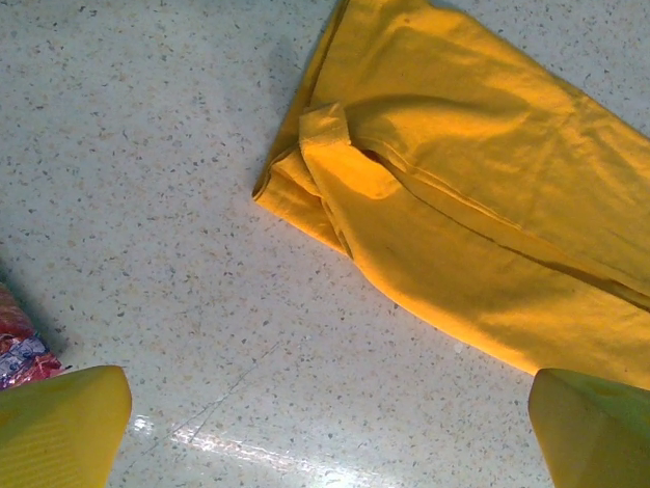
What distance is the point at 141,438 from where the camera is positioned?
0.260 meters

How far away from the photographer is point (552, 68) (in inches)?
12.40

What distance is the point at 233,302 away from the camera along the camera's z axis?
269mm

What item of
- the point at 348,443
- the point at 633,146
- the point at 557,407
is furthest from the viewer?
the point at 633,146

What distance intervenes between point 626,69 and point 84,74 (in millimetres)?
407

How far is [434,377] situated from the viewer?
0.307 meters

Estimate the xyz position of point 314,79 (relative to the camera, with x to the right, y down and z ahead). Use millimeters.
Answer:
(-7, -110, 269)

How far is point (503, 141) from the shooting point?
30.4 cm

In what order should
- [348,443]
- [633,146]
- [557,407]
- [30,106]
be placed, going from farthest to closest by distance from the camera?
[633,146] → [348,443] → [30,106] → [557,407]

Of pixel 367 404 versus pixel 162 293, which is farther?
pixel 367 404

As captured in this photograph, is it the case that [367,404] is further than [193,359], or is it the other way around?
[367,404]

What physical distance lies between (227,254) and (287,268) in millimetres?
40

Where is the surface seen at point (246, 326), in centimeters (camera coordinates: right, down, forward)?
(-5.3, 5.5, 27.2)

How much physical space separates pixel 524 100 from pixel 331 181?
17.2 cm

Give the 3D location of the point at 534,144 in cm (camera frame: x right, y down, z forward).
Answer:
(16.1, -7.7, 31.0)

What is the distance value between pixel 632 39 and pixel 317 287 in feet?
1.082

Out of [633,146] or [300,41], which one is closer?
[300,41]

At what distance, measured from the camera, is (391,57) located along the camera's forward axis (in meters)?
0.279

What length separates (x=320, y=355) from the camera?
0.934ft

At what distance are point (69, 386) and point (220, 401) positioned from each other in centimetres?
20.7

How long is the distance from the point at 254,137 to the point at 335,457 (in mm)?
232

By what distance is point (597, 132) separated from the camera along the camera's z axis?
1.054 feet

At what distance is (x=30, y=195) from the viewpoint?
0.237 meters
